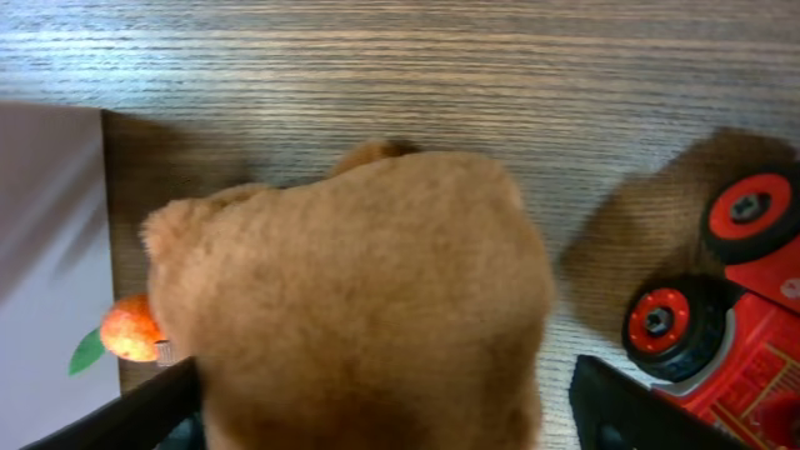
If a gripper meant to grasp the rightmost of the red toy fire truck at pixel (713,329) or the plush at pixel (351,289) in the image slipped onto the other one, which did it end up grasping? the plush
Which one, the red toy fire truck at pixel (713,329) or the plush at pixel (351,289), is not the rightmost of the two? the plush
